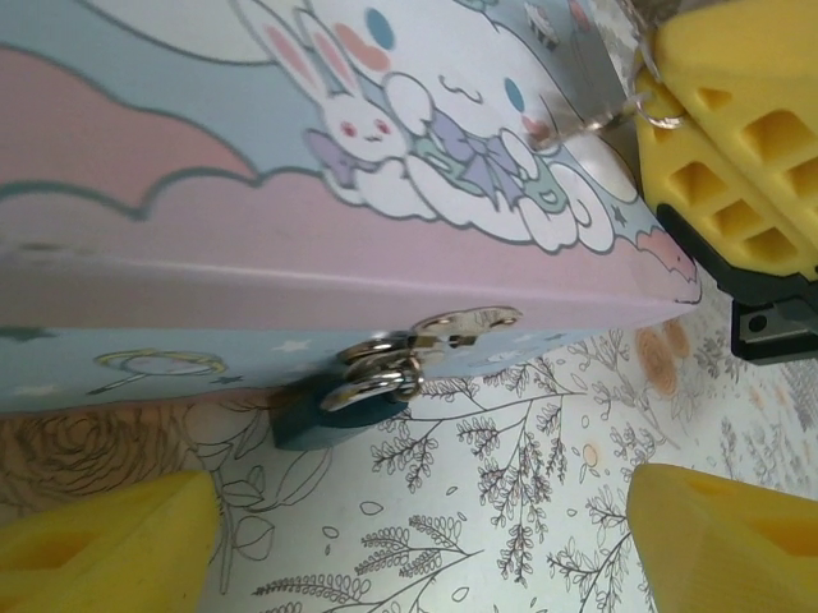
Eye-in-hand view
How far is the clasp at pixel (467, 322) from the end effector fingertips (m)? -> 0.033 m
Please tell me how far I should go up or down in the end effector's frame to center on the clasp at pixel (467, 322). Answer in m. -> up: 0.030 m
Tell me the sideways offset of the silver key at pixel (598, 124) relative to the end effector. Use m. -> right: 0.041 m
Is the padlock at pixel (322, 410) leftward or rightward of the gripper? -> left
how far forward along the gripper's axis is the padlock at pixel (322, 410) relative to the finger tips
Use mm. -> 15 mm
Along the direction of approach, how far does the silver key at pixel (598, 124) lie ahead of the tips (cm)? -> 5.2 cm
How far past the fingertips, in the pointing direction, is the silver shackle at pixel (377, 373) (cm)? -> 1.3 cm
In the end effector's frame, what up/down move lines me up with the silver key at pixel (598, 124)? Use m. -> up: 0.060 m
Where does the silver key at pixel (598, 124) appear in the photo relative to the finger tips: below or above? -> above
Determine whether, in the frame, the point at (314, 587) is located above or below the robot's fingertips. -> below
